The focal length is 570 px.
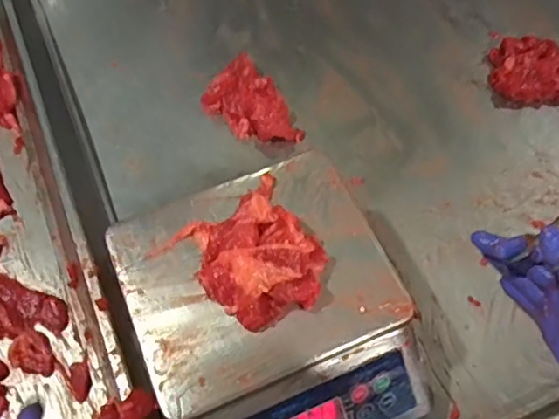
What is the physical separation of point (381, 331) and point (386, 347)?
0.03 metres

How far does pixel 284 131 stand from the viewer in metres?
0.70

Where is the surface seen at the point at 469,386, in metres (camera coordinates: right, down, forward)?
(0.191, 0.178, 0.571)

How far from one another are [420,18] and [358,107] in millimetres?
187

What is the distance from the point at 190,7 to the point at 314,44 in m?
0.20

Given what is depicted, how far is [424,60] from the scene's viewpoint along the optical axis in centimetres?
76.8

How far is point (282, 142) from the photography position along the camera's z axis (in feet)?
2.32

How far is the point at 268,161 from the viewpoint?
0.68 metres

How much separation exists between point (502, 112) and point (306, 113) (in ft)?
0.82

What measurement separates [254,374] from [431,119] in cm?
42.2

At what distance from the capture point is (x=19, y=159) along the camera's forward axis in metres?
0.71

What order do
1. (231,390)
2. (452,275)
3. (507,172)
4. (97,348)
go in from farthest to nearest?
(507,172)
(452,275)
(97,348)
(231,390)

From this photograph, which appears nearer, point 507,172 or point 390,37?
point 507,172

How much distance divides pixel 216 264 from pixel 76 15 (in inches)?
21.27

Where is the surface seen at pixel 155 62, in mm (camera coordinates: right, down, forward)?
(-171, -203, 784)

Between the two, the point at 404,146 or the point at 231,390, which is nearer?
the point at 231,390

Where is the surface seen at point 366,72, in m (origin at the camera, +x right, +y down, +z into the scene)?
(0.116, -0.183, 0.757)

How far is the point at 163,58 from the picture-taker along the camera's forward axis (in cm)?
78.9

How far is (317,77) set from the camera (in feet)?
2.48

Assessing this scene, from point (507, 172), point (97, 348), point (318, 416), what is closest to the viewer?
point (318, 416)

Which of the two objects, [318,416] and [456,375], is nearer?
[318,416]

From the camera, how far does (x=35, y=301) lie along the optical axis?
0.61 m

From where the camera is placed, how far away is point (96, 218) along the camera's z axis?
636 millimetres
